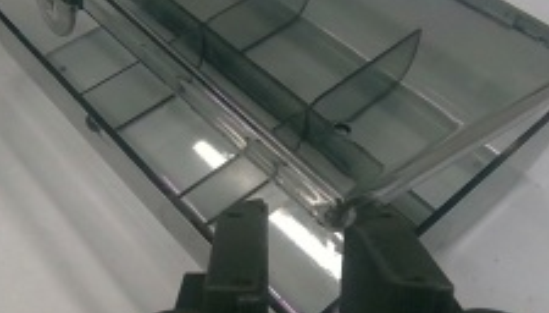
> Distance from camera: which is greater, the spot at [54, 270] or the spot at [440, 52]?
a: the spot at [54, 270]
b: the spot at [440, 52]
b
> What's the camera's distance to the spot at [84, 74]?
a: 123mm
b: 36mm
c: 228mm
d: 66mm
c
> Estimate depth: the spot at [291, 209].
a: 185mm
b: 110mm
a
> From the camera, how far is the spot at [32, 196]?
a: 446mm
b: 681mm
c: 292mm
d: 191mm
d
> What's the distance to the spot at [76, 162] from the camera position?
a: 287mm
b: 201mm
b
